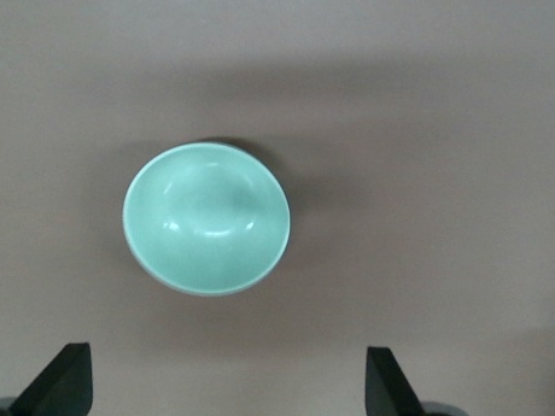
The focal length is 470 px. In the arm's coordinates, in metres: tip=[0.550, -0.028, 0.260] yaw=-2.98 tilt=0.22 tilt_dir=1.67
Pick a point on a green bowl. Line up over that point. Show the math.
Green bowl: pixel (205, 208)
Spot straight below the gripper: (251, 162)
Offset right in the picture ~ -0.042 m
Offset up in the picture ~ -0.049 m
Picture right, in the arm's axes = (cos(yaw), sin(yaw)) = (cos(-2.98), sin(-2.98)) = (-0.987, -0.161)
Picture up, in the arm's axes = (-sin(yaw), cos(yaw)) = (0.161, -0.987)
Move = offset right * picture right + offset up * picture up = -0.042 * (-0.987, -0.161) + (-0.049) * (0.161, -0.987) = (0.034, 0.055) m
Target = tip + move = (0.550, -0.028) + (0.034, 0.055) = (0.584, 0.027) m
Distance to move = sqrt(0.034**2 + 0.055**2) = 0.065 m
Lined up already (within 0.02 m)? 0.065 >= 0.02, so no
